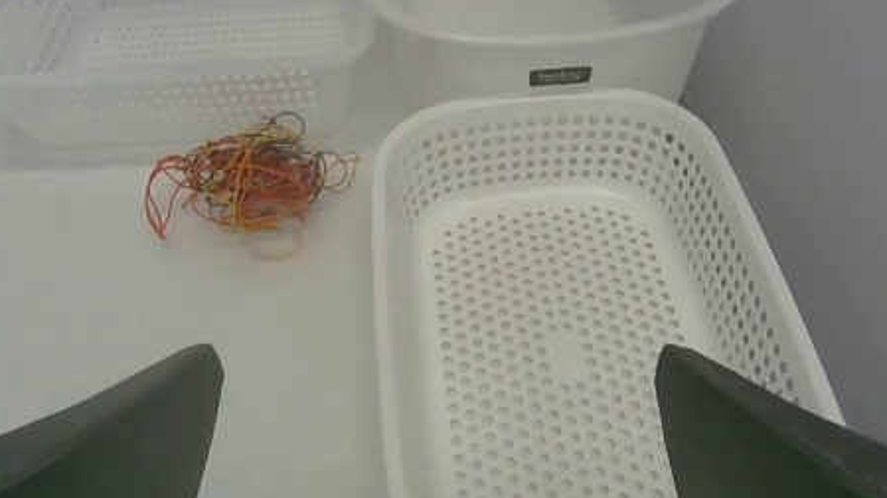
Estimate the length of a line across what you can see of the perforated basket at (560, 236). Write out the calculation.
Real span ≈ 24.3 cm
Edge pixels: (380, 363), (806, 335)
Apparent span = √((806 - 380)² + (363 - 335)²) = 427 px
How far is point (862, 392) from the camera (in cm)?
49.4
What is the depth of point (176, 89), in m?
0.593
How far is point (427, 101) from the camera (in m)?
0.605
